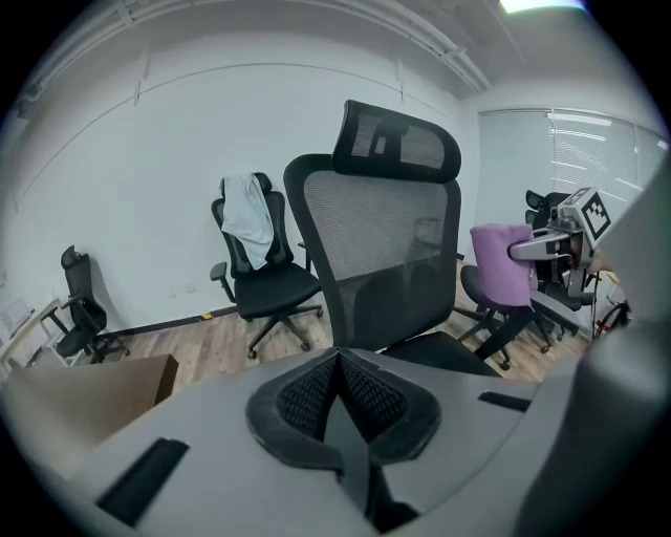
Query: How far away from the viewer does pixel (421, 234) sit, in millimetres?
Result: 390 mm or so.
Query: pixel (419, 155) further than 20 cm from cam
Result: Yep
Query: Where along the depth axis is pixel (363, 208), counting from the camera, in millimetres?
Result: 342 mm from the camera.
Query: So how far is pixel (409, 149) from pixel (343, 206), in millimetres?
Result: Around 222 mm.
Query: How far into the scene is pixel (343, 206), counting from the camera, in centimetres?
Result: I'd say 32.9 cm.
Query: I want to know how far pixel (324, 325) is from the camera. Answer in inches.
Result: About 47.1 in.
